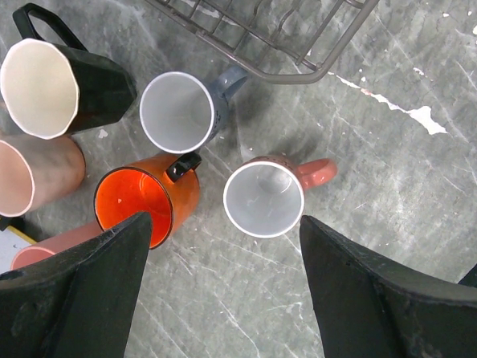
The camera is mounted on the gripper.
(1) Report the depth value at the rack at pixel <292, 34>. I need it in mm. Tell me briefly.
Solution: Close to 308 mm.
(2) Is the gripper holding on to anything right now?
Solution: No, nothing
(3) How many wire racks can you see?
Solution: There is one wire rack, partly in view.
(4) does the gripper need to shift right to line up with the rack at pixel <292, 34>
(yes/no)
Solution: yes
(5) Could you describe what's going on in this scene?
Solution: Several mugs in different colors, including orange, blue, pinkish and dark ones, are lying or standing on a gray, marble-like surface. Part of a metal wire rack is visible at the top, and two dark gripper fingers reach in from the bottom.
